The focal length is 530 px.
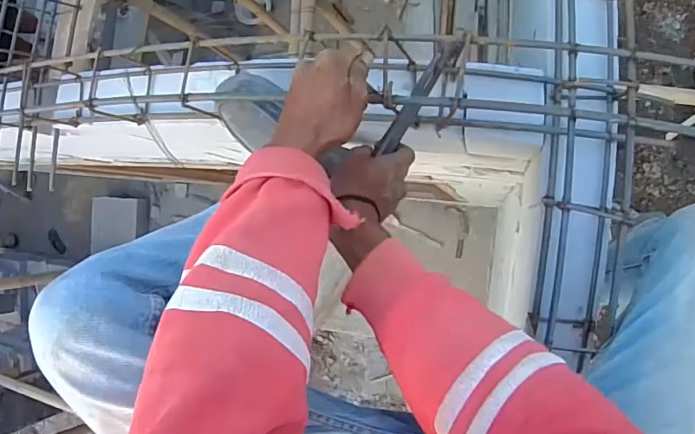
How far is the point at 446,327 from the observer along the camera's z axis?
0.404 meters

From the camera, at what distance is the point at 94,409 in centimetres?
35.0

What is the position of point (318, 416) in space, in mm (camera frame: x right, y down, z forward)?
(-23, 167, 424)

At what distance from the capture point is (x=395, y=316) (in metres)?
0.423

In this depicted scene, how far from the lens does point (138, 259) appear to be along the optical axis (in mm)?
438

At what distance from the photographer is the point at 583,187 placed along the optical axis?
2.074ft

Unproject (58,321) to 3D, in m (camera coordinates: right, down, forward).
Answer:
(-0.216, 0.075, 0.351)

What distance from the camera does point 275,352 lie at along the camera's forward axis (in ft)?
1.063

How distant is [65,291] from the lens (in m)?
0.370

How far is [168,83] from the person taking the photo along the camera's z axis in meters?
0.789

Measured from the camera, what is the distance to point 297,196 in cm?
39.4

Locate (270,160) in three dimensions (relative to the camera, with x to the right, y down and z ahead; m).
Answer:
(-0.060, -0.045, 0.414)
